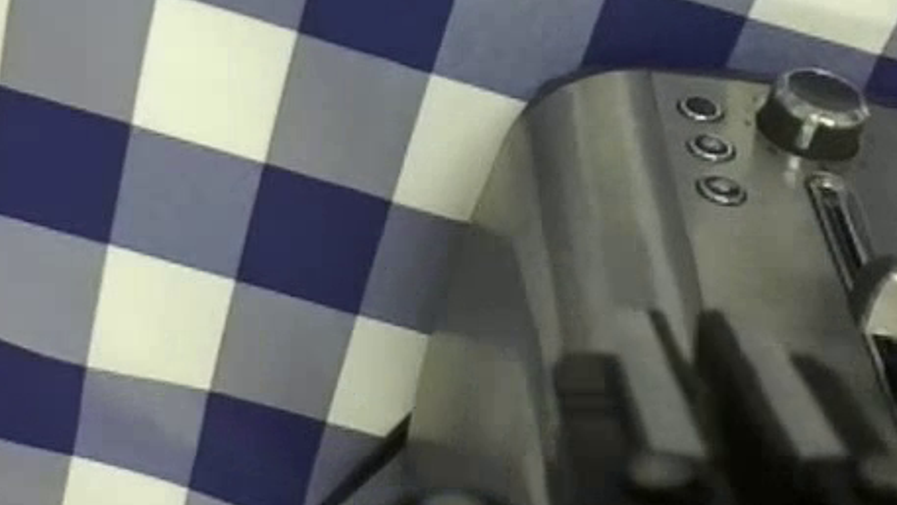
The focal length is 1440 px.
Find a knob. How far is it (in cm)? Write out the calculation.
Pixel: (813, 116)
Opposite edges: (769, 99), (860, 129)
Size in the image = √((860 - 769)² + (129 - 99)²) = 96 px
Physical size ≈ 2.4 cm
Depth = focal length × physical size / size in the image = 1440 × 2.4 / 96 = 36.0 cm
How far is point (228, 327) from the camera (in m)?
0.472
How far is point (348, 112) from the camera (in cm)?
43.4
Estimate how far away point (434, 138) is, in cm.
43.7
